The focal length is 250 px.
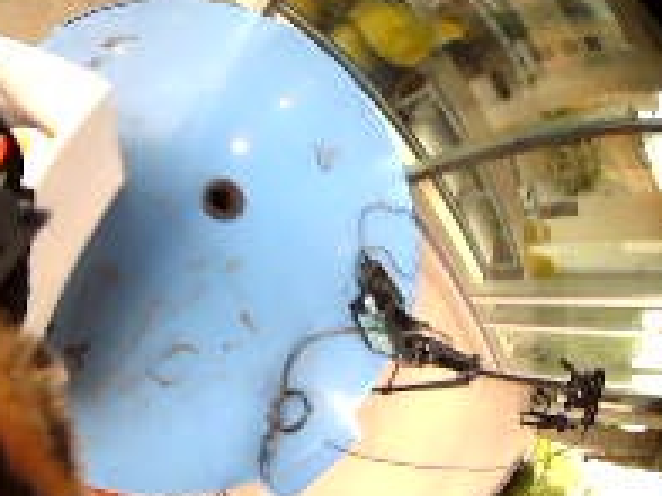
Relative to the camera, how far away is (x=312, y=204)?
1.667ft

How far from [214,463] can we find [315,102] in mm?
772

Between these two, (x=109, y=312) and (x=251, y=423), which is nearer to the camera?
(x=109, y=312)

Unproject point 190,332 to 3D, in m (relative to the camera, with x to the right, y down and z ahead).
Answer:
(-0.212, 0.126, 0.336)

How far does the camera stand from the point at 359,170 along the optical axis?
608 mm

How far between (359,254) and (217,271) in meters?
0.315

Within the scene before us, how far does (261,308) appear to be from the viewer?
0.416 metres

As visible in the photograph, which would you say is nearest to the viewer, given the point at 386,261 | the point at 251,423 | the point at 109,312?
the point at 109,312

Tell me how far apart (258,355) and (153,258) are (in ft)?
0.782

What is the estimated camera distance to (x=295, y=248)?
1.552 ft

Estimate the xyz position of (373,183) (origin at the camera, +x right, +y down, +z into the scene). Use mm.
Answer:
(106, -159, 632)

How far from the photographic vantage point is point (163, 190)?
13.17 inches

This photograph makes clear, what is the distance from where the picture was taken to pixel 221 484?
312mm

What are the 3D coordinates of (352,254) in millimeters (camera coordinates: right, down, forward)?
(48, 14, 563)

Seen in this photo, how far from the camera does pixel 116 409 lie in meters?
0.241

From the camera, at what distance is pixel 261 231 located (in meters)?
0.433

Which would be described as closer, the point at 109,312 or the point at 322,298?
the point at 109,312

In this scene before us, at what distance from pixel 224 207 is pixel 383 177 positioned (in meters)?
0.428

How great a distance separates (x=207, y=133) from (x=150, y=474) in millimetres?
597

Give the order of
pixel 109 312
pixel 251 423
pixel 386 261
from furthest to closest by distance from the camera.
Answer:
pixel 386 261, pixel 251 423, pixel 109 312

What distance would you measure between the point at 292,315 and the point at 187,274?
20.1cm

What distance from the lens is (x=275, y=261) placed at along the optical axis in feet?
1.454
